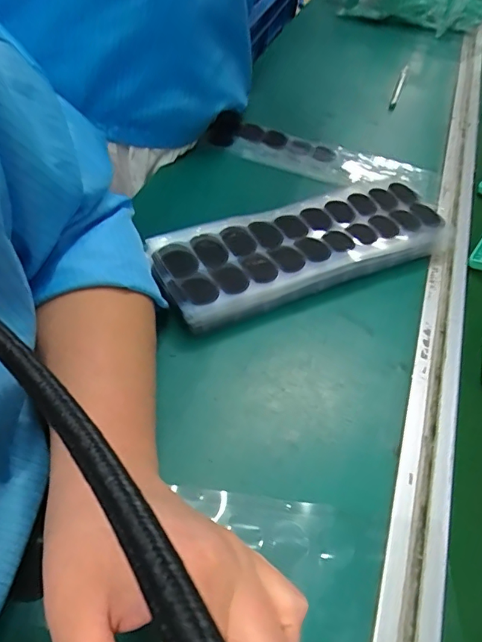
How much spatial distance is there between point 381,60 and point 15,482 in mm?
876

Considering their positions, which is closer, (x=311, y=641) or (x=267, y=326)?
(x=311, y=641)

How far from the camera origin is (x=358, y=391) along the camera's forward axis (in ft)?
1.184

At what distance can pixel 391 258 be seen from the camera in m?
0.447

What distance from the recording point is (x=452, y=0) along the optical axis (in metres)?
0.946

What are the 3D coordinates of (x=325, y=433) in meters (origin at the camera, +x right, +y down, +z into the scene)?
(0.061, 0.082, 0.336)

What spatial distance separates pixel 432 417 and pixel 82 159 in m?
0.298

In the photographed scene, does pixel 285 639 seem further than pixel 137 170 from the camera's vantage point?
No

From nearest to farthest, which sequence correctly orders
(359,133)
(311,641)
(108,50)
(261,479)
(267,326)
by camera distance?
(311,641) < (261,479) < (267,326) < (108,50) < (359,133)

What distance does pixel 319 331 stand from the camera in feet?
1.310

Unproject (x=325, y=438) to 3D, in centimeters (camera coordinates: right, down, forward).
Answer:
(6.1, 8.5, 33.3)

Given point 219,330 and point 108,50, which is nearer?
point 219,330

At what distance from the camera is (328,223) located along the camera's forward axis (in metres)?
0.462

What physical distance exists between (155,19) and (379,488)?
0.441m

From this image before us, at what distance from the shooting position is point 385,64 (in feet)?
2.766

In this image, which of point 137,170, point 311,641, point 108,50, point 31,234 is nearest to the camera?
point 311,641

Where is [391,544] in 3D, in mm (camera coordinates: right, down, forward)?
(93, 138, 280)

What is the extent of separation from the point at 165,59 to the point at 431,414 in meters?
0.399

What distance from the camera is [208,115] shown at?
547 millimetres

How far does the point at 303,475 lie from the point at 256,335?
125 millimetres

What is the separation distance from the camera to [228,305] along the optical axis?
38.2cm

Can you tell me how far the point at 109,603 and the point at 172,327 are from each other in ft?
0.765

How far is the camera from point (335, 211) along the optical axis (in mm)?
473
